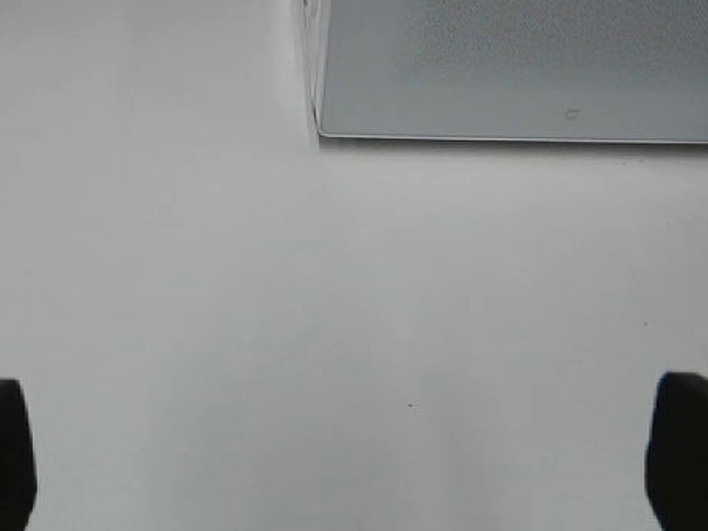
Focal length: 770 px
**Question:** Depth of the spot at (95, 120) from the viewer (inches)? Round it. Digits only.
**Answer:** 21

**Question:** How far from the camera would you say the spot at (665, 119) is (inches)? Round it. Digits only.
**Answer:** 21

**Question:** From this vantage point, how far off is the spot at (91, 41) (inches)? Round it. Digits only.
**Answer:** 23

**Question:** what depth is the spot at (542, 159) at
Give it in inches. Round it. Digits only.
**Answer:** 22

